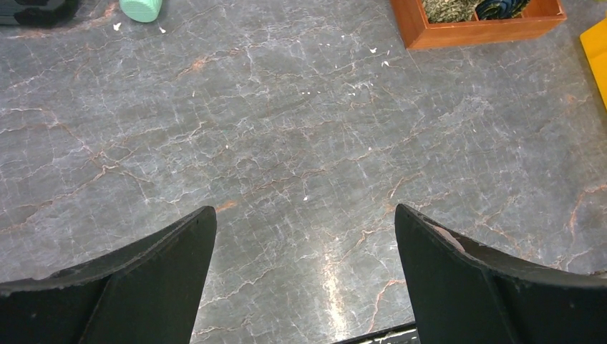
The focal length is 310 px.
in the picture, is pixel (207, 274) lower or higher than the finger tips lower
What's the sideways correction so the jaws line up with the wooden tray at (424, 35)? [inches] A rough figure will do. 6 right
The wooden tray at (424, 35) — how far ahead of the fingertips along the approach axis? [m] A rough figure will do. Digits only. 0.32
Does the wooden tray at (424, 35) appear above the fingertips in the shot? yes
